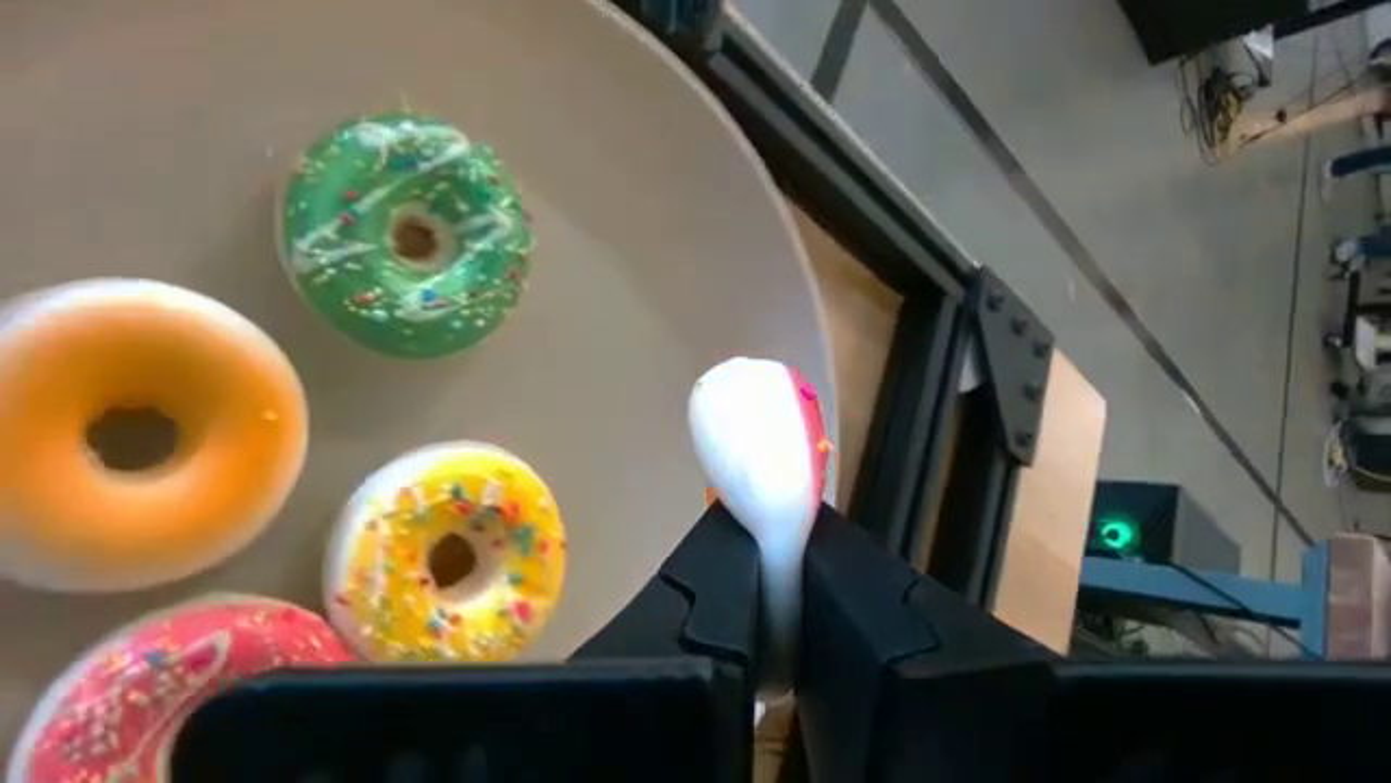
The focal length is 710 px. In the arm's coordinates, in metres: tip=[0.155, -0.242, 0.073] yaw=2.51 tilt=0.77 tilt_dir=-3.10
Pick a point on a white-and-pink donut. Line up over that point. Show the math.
White-and-pink donut: pixel (759, 449)
Where the gripper would land: (561, 494)
Error right in the image ~ -0.012 m (measured in the arm's xy plane; from this camera angle, the point appears right of the landing spot)
Error up in the image ~ 0.010 m
Image right, in the arm's axes = (cos(yaw), sin(yaw)) = (cos(2.51), sin(2.51)) = (-0.807, 0.590)
Image up, in the arm's axes = (-sin(yaw), cos(yaw)) = (-0.590, -0.807)
Move = error right * image right + error up * image up = -0.012 * (-0.807, 0.590) + 0.010 * (-0.590, -0.807) = (0.004, -0.015) m
New position = tip + move = (0.155, -0.242) + (0.004, -0.015) = (0.159, -0.257) m
Distance to move = sqrt(0.004**2 + (-0.015)**2) = 0.016 m
Lined up already (within 0.02 m)? 0.016 < 0.02, so yes
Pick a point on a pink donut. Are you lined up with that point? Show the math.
Pink donut: pixel (188, 664)
Where the gripper would land: (561, 494)
Error right in the image ~ -0.071 m
Error up in the image ~ -0.026 m
Image right, in the arm's axes = (cos(yaw), sin(yaw)) = (cos(2.51), sin(2.51)) = (-0.807, 0.590)
Image up, in the arm's axes = (-sin(yaw), cos(yaw)) = (-0.590, -0.807)
Move = error right * image right + error up * image up = -0.071 * (-0.807, 0.590) + (-0.026) * (-0.590, -0.807) = (0.073, -0.021) m
New position = tip + move = (0.155, -0.242) + (0.073, -0.021) = (0.228, -0.263) m
Distance to move = sqrt(0.073**2 + (-0.021)**2) = 0.076 m
Lined up (within 0.02 m)? 0.076 >= 0.02, so no
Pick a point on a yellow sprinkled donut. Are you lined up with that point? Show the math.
Yellow sprinkled donut: pixel (448, 553)
Where the gripper would land: (561, 494)
Error right in the image ~ -0.026 m
Error up in the image ~ -0.012 m
Image right, in the arm's axes = (cos(yaw), sin(yaw)) = (cos(2.51), sin(2.51)) = (-0.807, 0.590)
Image up, in the arm's axes = (-sin(yaw), cos(yaw)) = (-0.590, -0.807)
Move = error right * image right + error up * image up = -0.026 * (-0.807, 0.590) + (-0.012) * (-0.590, -0.807) = (0.028, -0.006) m
New position = tip + move = (0.155, -0.242) + (0.028, -0.006) = (0.183, -0.248) m
Distance to move = sqrt(0.028**2 + (-0.006)**2) = 0.029 m
Lined up (within 0.02 m)? 0.029 >= 0.02, so no
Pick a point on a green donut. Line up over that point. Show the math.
Green donut: pixel (409, 233)
Where the gripper would land: (561, 494)
Error right in the image ~ -0.037 m
Error up in the image ~ 0.057 m
Image right, in the arm's axes = (cos(yaw), sin(yaw)) = (cos(2.51), sin(2.51)) = (-0.807, 0.590)
Image up, in the arm's axes = (-sin(yaw), cos(yaw)) = (-0.590, -0.807)
Move = error right * image right + error up * image up = -0.037 * (-0.807, 0.590) + 0.057 * (-0.590, -0.807) = (-0.004, -0.068) m
New position = tip + move = (0.155, -0.242) + (-0.004, -0.068) = (0.151, -0.310) m
Distance to move = sqrt((-0.004)**2 + (-0.068)**2) = 0.068 m
Lined up already (within 0.02 m)? 0.068 >= 0.02, so no
